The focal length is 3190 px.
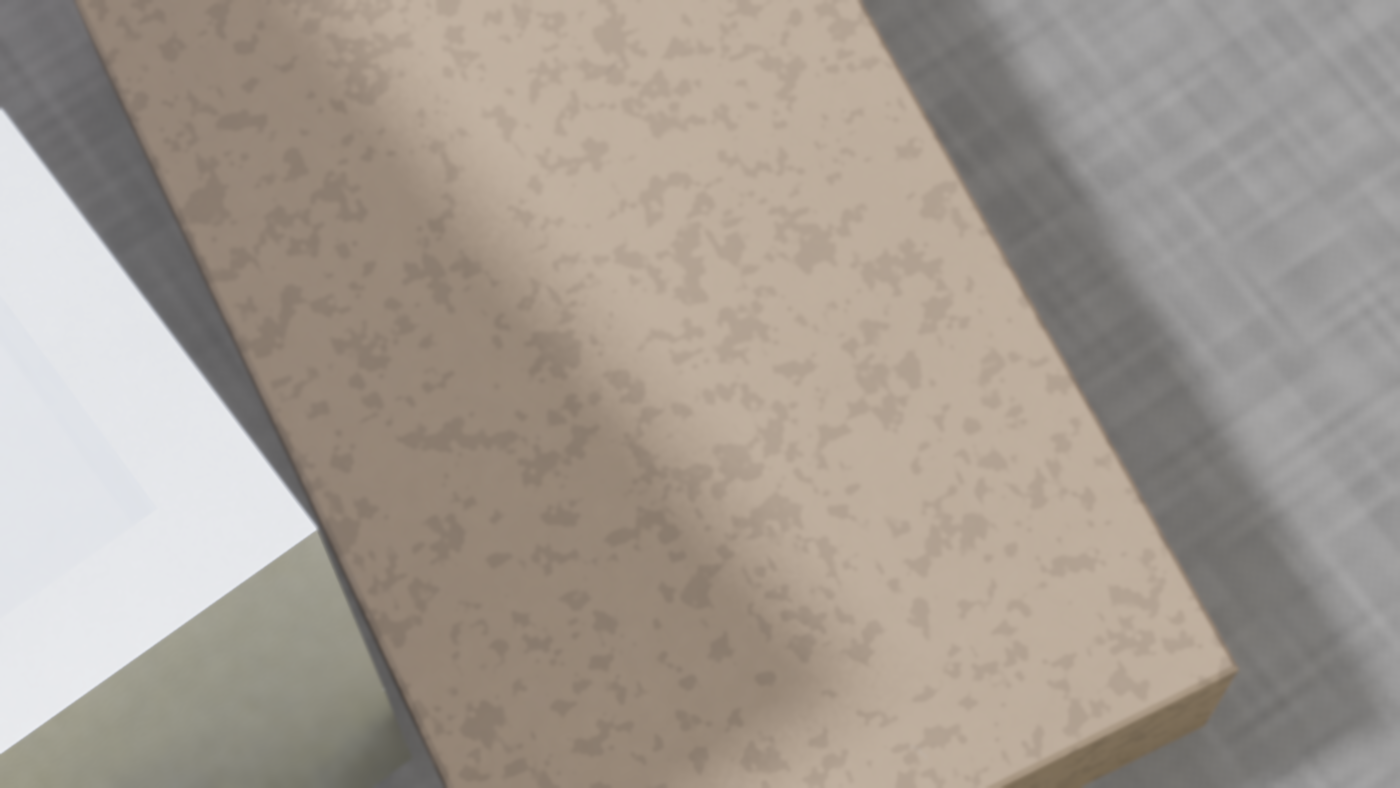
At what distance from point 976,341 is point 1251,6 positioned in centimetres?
9.5

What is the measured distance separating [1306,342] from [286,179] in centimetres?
16.3

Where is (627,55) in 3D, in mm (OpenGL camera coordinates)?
(-11, 51, -484)

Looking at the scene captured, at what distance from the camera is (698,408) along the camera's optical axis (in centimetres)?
46.5

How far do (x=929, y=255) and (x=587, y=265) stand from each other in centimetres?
5.1

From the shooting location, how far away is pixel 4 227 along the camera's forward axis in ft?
1.262

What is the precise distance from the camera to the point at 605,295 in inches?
18.53

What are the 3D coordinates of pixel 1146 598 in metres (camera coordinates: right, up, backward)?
(0.064, -0.029, -0.455)

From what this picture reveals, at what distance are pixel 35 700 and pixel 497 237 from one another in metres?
0.132

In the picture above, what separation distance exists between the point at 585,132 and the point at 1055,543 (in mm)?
94

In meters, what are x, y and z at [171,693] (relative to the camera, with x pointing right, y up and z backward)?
(-0.064, -0.036, -0.386)

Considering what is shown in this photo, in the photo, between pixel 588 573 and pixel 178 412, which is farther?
pixel 588 573

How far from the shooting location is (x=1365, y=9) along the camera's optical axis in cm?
52.5

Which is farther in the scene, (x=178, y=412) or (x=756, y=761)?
(x=756, y=761)

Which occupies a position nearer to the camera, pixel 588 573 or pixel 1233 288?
pixel 588 573

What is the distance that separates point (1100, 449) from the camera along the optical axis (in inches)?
18.20

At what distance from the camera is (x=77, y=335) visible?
0.380 m

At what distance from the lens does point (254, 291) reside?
471 mm

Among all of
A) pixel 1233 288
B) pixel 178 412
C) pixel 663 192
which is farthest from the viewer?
pixel 1233 288

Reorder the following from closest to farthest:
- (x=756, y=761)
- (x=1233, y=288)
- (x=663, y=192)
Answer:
(x=756, y=761), (x=663, y=192), (x=1233, y=288)

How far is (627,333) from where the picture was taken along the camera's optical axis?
0.469 metres

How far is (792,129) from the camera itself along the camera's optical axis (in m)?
0.479

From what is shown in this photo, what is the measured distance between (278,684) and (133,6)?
12.7cm
